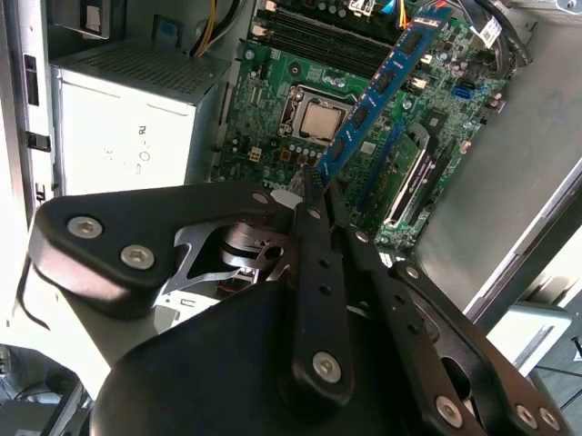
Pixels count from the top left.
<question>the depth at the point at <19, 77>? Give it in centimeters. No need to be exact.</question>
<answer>19 cm.</answer>
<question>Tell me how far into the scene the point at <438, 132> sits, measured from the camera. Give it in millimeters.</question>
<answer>360 mm.</answer>
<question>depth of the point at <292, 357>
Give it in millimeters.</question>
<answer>64 mm.</answer>
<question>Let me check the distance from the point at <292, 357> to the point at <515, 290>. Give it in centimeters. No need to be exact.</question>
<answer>26 cm.</answer>
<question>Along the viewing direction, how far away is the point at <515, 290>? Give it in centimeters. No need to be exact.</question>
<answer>26 cm.</answer>
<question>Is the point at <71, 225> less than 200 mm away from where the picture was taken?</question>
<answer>Yes.</answer>
